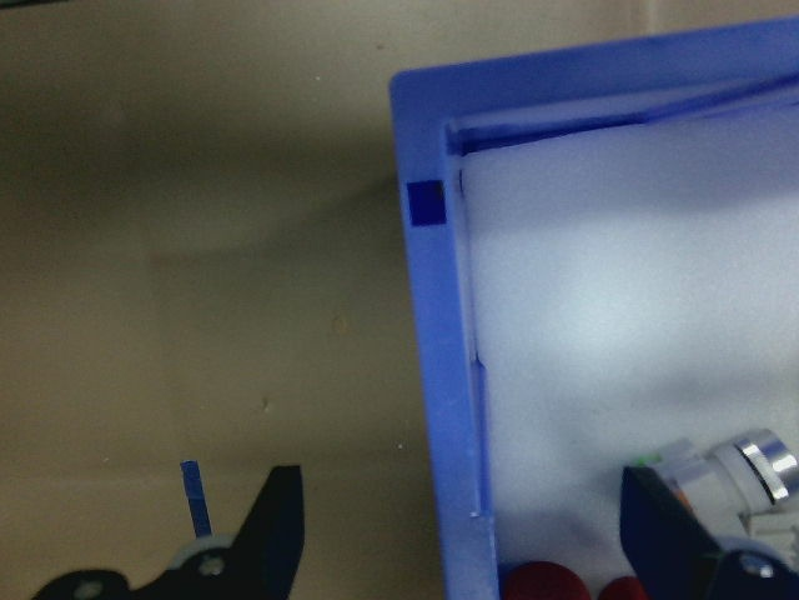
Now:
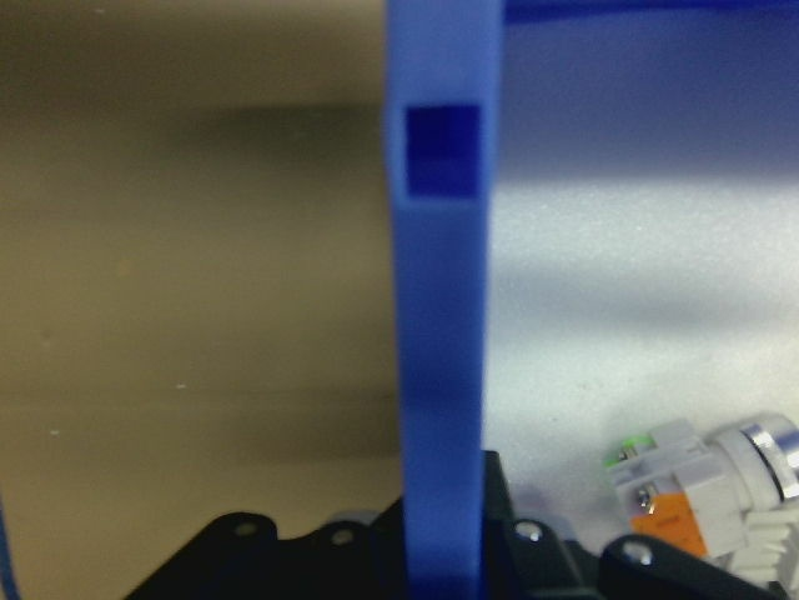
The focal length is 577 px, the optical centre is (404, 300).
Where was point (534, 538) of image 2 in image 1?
moved
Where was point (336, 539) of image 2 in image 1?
on the gripper
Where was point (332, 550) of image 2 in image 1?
on the gripper
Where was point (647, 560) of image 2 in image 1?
on the gripper
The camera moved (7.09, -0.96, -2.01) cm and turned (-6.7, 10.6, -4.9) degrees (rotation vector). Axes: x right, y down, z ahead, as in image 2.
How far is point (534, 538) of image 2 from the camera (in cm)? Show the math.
Same point in image 1: it moved, so can't triangulate
Estimated depth ≈ 11.1 cm
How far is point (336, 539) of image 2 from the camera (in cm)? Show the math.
Same point in image 1: it moves with the camera, so can't triangulate
Estimated depth ≈ 11.0 cm
